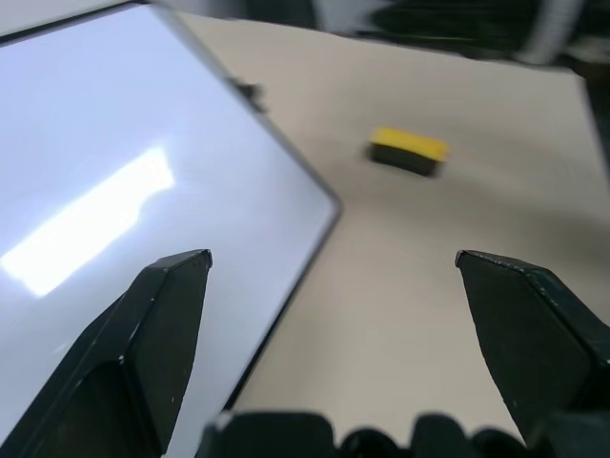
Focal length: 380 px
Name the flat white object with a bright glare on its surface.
A whiteboard
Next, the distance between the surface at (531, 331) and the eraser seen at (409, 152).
0.295 meters
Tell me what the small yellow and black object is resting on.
A beige tabletop
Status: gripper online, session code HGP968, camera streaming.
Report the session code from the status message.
The session code is HGP968.
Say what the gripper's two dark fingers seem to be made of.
The gripper's fingers seem to be made of black plastic.
